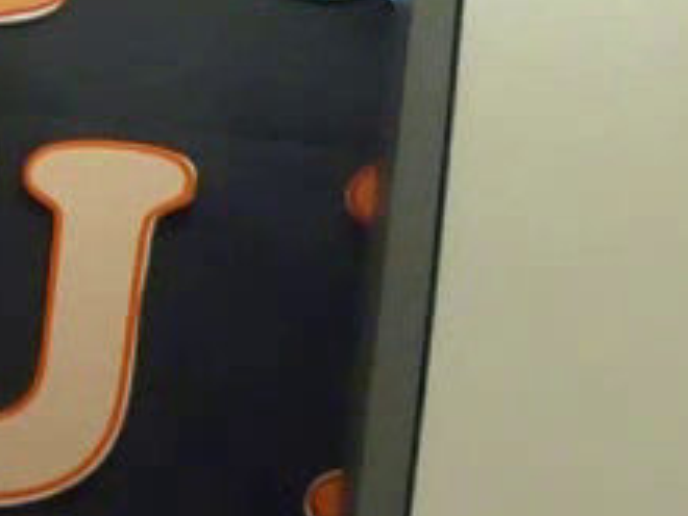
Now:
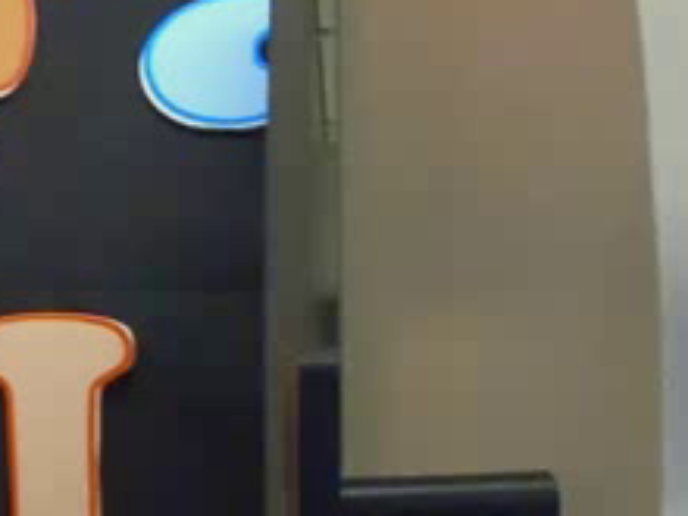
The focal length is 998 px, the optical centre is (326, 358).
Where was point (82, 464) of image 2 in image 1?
[125, 297]
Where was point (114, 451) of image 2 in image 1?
[159, 287]
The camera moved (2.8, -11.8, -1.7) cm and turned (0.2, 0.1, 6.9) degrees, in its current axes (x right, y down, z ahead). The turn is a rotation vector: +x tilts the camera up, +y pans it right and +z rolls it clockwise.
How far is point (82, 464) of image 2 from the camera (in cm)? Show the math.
Same point in image 1: (125, 297)
Lens distortion: too large to triangulate
Estimated depth ≈ 75.5 cm
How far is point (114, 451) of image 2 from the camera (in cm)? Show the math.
Same point in image 1: (159, 287)
Lens distortion: too large to triangulate
Estimated depth ≈ 75.9 cm
